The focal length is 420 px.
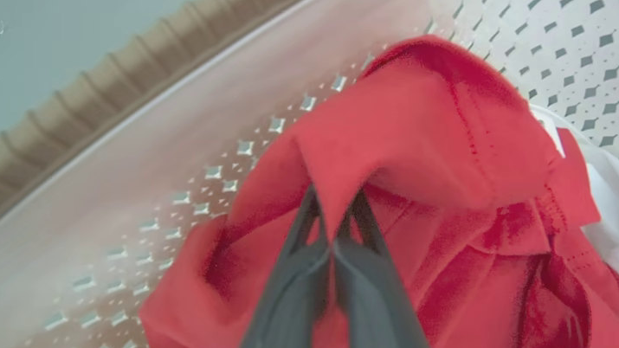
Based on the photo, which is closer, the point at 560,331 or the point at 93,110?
the point at 93,110

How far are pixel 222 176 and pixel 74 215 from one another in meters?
0.043

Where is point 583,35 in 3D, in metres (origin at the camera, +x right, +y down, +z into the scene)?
(0.113, -0.057, 0.166)

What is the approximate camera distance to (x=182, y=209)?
5.19 inches

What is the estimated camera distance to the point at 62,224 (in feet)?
0.336

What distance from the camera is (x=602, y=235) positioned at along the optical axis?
17.3cm

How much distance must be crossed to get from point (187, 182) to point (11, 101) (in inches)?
7.96

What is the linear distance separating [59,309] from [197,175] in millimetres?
55

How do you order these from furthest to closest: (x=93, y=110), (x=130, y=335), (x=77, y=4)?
1. (x=77, y=4)
2. (x=130, y=335)
3. (x=93, y=110)

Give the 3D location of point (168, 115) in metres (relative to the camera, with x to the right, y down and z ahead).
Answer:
(-0.033, -0.014, 0.099)

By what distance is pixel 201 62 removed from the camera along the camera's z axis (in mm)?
94

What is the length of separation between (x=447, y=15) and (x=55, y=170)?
0.126 metres

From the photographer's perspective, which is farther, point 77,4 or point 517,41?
point 77,4

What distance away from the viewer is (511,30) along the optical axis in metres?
0.167

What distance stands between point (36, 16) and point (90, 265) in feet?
0.740

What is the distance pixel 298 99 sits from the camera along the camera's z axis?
130 millimetres

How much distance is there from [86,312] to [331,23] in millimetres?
113

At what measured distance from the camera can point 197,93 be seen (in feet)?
0.328

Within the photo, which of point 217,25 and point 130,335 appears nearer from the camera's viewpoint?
point 217,25

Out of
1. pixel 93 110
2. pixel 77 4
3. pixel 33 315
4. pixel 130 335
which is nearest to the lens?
pixel 93 110

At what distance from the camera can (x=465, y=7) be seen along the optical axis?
0.144 metres

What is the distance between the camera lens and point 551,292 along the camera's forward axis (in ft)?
0.452

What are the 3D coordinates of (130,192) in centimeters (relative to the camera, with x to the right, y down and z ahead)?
(-4.6, 0.5, 11.1)
